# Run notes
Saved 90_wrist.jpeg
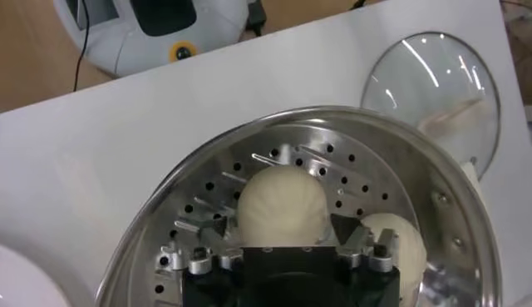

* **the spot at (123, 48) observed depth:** 80.2 centimeters
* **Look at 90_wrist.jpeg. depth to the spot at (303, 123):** 25.0 centimeters
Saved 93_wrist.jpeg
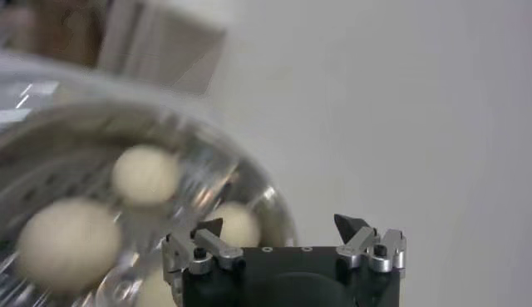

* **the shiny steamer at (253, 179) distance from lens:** 38.2 centimeters
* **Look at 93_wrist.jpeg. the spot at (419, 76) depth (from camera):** 42.5 centimeters
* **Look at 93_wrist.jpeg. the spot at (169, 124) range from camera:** 36.2 centimeters
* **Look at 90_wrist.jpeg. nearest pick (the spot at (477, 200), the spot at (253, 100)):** The spot at (477, 200)
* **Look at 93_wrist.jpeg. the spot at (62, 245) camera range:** 21.7 centimeters
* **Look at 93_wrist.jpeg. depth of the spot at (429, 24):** 41.6 centimeters
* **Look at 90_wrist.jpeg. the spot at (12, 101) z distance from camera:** 94.9 centimeters
